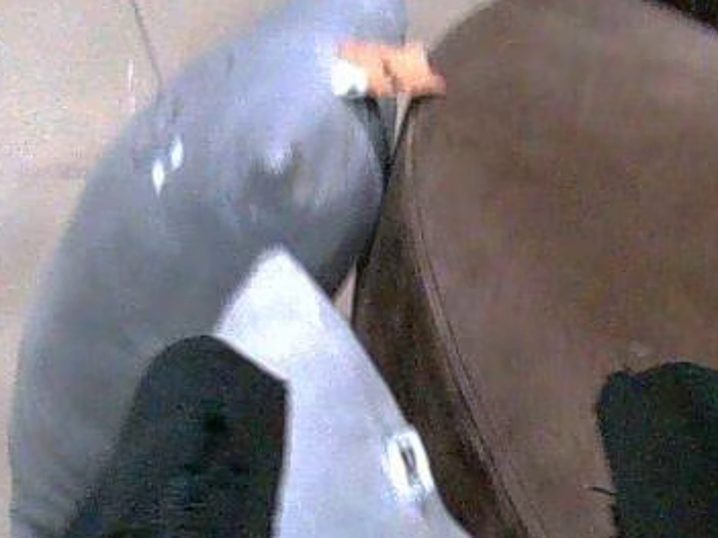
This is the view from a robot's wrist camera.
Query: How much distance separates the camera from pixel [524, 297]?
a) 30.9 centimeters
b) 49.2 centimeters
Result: a)
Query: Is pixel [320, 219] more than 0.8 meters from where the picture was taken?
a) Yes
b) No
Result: b)
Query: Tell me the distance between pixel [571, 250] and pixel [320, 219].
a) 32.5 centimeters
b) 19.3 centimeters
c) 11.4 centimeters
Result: c)
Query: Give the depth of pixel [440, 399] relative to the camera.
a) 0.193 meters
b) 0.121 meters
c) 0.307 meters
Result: c)
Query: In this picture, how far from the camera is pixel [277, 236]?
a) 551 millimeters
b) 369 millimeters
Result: b)
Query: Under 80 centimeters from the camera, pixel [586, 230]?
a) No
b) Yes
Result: b)
